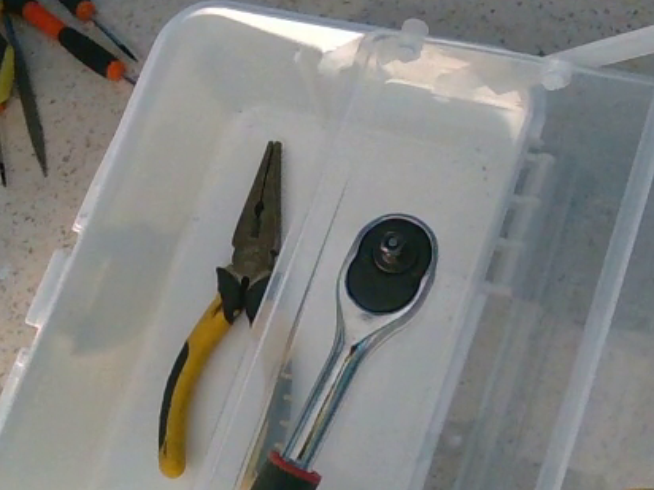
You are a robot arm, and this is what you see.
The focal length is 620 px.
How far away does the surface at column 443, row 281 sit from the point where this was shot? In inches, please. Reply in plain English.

The camera is 11 inches from the surface at column 443, row 281.

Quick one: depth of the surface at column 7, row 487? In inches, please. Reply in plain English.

Close to 9 inches.

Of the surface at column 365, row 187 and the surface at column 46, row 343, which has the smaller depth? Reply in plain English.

The surface at column 46, row 343, I think.

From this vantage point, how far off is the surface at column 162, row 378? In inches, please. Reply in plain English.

Depth: 11 inches.

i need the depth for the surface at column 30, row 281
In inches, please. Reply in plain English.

Maybe 13 inches.

